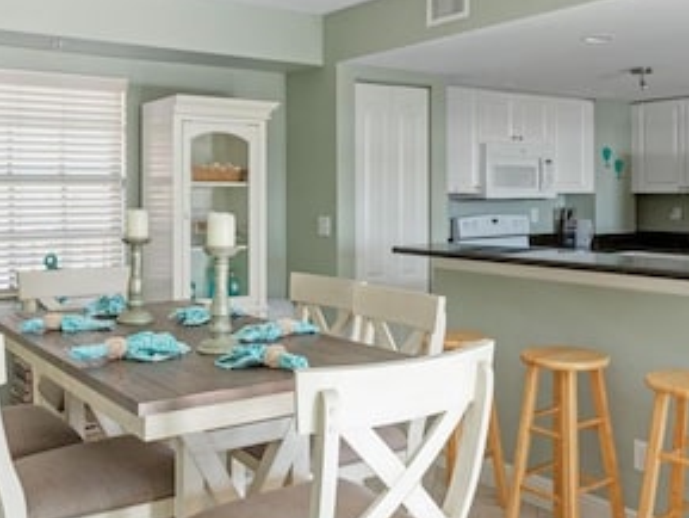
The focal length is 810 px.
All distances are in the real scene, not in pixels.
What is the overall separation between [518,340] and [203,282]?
5.91 feet

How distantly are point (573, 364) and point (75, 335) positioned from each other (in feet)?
5.44

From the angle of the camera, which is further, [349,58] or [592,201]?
[592,201]

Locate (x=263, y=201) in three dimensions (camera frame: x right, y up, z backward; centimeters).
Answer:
(-44, 32, -443)

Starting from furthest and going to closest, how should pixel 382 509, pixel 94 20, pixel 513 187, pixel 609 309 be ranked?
1. pixel 513 187
2. pixel 94 20
3. pixel 609 309
4. pixel 382 509

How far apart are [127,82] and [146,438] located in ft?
10.1

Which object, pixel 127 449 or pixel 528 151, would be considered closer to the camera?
pixel 127 449

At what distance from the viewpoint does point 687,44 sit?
3957mm

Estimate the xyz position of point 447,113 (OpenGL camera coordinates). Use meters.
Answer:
(0.67, 0.95, -5.16)

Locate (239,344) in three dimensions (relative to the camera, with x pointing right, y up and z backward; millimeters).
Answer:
(-295, -238, -2320)

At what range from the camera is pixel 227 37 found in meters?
4.28

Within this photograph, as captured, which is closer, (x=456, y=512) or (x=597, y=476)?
(x=456, y=512)

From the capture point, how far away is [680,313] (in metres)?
2.87

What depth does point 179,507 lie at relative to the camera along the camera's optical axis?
6.75ft

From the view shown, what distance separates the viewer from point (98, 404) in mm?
1989

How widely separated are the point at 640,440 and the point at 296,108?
2.84m

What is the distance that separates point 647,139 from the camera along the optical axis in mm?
6443

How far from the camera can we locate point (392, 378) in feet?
5.03

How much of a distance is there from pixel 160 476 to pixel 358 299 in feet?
3.10

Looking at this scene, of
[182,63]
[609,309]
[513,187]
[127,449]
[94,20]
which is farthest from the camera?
[513,187]

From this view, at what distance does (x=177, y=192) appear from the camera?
420 cm

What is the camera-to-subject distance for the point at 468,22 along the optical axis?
370 cm

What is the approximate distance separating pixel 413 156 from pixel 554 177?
1514 millimetres
